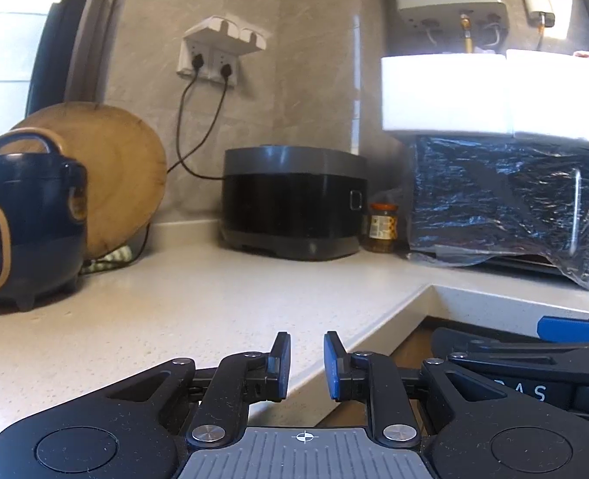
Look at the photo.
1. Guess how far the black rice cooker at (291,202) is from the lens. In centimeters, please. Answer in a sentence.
The black rice cooker at (291,202) is at a depth of 61.9 cm.
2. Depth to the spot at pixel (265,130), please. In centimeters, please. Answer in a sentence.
The camera is separated from the spot at pixel (265,130) by 98.2 cm.
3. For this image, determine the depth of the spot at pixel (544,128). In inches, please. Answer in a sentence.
The z-distance from the camera to the spot at pixel (544,128) is 16.6 in.
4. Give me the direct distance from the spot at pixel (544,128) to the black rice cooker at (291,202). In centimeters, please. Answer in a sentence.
The distance of the spot at pixel (544,128) from the black rice cooker at (291,202) is about 50.3 cm.
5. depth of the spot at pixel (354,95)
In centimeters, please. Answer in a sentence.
The distance between the lens and the spot at pixel (354,95) is 83.3 cm.
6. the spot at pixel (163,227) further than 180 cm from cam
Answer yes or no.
no
